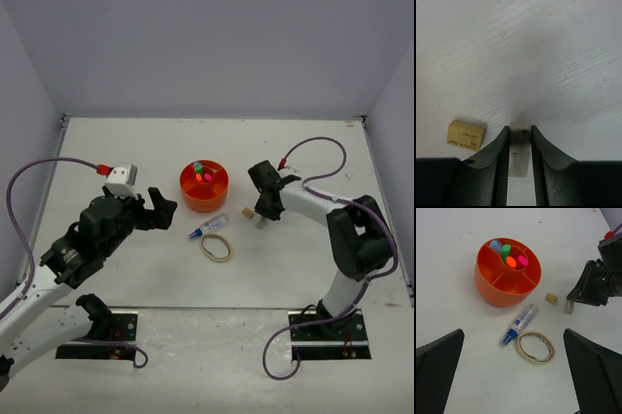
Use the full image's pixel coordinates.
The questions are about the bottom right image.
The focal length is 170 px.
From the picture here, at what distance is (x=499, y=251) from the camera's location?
0.38 metres

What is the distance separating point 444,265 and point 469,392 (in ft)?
1.00

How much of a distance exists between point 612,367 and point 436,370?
97 millimetres

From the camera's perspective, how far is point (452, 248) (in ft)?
1.45

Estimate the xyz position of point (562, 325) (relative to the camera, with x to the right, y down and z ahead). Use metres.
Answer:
(0.122, 0.041, 0.473)

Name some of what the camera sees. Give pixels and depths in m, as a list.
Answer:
- orange organizer (488,290): 0.353 m

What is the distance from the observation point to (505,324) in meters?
0.42

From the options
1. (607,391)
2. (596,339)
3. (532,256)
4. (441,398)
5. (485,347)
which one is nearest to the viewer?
(607,391)

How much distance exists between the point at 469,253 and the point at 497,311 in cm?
18.2

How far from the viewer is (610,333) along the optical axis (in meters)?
0.52

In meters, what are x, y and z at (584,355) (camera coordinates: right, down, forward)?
(0.041, 0.028, 0.103)

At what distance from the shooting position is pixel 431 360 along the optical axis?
0.317 feet

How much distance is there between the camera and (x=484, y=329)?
0.40m

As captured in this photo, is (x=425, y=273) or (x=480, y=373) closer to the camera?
(x=480, y=373)

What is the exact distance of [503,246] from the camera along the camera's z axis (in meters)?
0.33

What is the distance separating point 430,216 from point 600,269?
46.5cm

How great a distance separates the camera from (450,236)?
0.45m

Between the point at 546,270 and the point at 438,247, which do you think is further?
the point at 546,270
